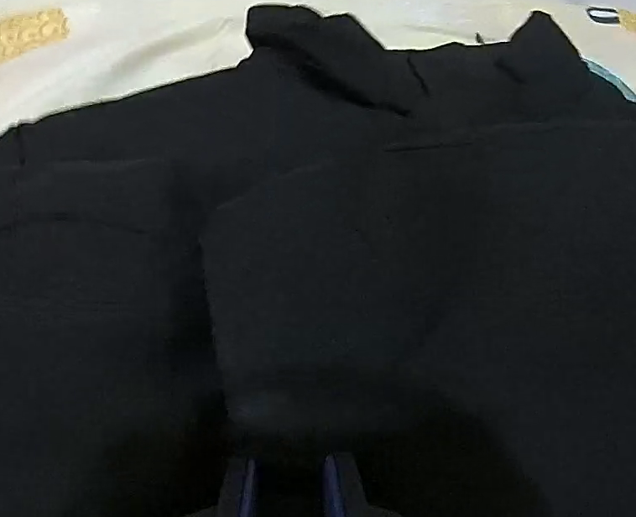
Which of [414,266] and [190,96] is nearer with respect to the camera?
[414,266]

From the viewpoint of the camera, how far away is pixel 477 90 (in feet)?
0.810

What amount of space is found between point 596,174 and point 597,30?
1.534 ft

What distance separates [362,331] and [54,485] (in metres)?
0.086

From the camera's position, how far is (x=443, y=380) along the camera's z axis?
0.402 ft

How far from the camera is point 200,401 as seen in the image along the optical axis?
0.126m

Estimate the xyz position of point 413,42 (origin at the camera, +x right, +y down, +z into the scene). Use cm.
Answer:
(7.7, -17.4, 38.4)

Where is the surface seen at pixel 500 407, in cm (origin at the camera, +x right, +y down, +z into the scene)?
(4.6, 3.6, 12.0)

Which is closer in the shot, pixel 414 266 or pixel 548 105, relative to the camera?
pixel 414 266

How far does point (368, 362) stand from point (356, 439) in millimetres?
19

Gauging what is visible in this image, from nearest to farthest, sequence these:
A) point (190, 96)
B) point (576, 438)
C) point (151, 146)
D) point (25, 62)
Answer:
point (576, 438), point (151, 146), point (190, 96), point (25, 62)

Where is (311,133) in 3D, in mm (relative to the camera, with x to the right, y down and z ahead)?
(-2, -53, 214)

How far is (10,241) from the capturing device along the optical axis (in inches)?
5.55

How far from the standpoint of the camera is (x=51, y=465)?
108mm

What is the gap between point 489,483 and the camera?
0.113 meters

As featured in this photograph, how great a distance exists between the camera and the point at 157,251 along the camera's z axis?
0.147 metres

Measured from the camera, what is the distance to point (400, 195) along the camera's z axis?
0.472ft

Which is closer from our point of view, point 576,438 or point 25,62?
point 576,438

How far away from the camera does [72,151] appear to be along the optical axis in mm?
200

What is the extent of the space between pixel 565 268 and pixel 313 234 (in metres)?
0.071

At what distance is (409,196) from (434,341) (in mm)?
42

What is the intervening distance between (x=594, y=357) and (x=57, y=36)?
0.471 m

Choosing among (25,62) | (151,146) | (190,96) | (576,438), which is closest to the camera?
(576,438)
